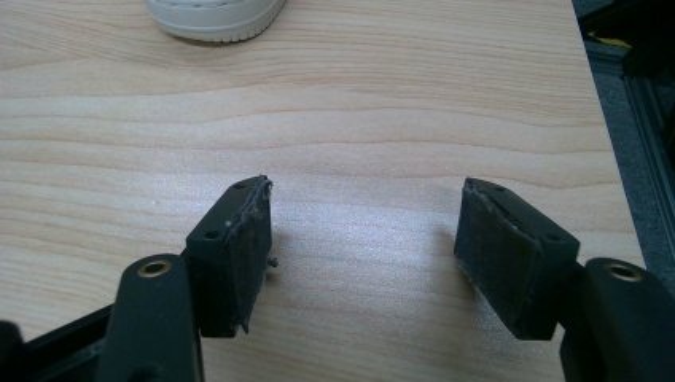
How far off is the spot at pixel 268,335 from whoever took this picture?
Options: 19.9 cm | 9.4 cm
9.4 cm

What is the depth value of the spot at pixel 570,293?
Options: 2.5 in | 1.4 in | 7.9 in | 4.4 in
2.5 in

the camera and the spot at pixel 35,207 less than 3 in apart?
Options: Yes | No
No

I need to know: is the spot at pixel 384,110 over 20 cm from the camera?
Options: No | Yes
No

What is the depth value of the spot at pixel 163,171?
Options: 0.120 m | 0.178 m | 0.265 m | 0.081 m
0.120 m

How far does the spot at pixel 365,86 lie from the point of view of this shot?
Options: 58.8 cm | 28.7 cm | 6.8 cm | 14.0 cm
14.0 cm

